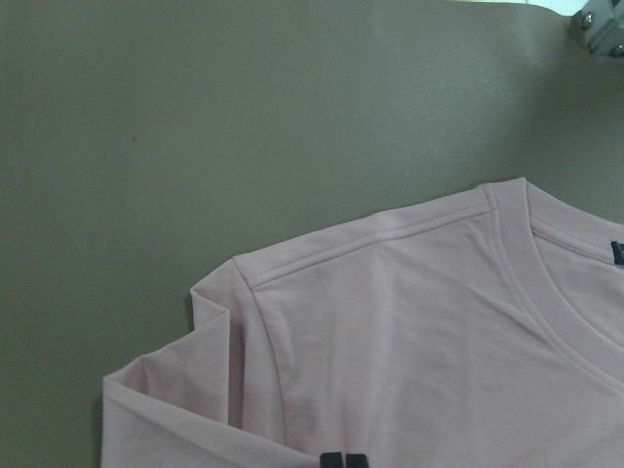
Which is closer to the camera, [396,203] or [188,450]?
[188,450]

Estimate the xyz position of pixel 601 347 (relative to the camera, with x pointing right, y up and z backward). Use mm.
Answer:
(136, -52, -213)

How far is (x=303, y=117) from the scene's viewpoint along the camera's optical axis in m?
0.24

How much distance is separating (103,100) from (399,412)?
0.20 m

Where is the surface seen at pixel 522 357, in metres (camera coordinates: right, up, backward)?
(0.096, -0.055, -0.207)

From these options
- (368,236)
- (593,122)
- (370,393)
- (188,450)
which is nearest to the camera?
(188,450)

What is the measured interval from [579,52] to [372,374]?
230 millimetres

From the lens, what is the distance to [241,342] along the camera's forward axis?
0.20 m

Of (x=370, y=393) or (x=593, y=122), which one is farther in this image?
(x=593, y=122)

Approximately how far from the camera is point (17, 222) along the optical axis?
20.3 centimetres

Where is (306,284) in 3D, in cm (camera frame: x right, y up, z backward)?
(-0.3, -2.2, -20.8)

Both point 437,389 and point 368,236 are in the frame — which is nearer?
point 437,389

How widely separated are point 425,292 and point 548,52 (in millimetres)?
172

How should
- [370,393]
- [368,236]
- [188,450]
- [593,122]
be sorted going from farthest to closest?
[593,122] → [368,236] → [370,393] → [188,450]

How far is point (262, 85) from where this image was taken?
241 millimetres

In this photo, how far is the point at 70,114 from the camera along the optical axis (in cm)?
22.4

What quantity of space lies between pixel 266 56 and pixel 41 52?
11.6cm

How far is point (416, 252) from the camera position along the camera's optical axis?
0.22m

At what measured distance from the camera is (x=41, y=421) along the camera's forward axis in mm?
179

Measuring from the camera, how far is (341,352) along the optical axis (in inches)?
7.85

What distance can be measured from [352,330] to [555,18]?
0.763 feet

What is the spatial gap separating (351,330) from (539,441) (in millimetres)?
94

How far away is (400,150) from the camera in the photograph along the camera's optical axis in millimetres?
237
